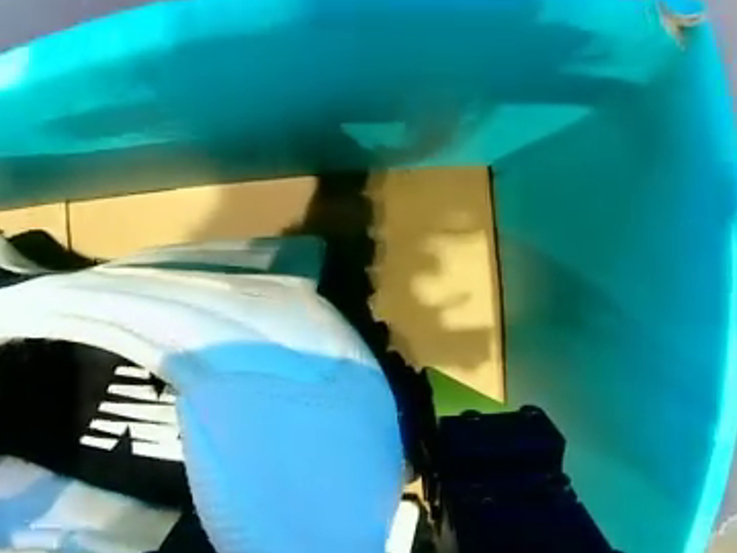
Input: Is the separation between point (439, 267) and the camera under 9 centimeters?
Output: no
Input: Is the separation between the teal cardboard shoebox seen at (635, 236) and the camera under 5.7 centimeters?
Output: no
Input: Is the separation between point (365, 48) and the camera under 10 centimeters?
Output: yes
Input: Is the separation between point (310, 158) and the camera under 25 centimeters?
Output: yes
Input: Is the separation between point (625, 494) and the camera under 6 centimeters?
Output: no
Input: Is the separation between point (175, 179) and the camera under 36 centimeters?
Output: yes
